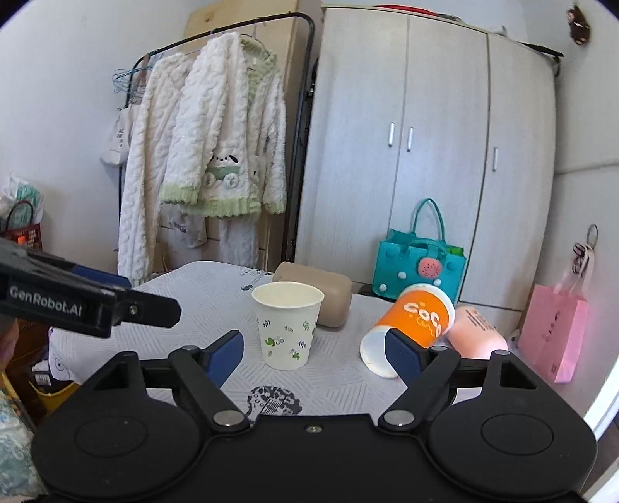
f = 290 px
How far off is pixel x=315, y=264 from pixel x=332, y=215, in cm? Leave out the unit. 20.4
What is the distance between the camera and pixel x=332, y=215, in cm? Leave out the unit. 107.8
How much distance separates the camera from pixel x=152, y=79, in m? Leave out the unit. 0.724
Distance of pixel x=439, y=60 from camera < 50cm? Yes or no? no
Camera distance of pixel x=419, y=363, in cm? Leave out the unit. 9.5
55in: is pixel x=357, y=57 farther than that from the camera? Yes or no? no
